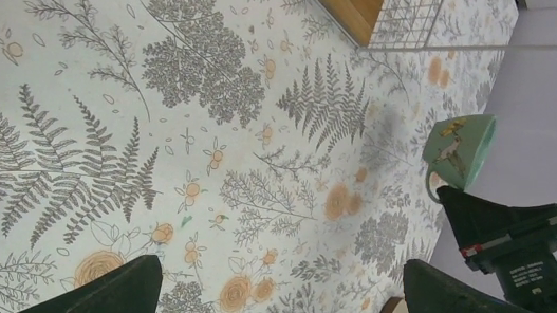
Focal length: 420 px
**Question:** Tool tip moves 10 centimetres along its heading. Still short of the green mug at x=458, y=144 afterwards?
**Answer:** yes

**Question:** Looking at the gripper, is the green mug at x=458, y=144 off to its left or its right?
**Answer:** right

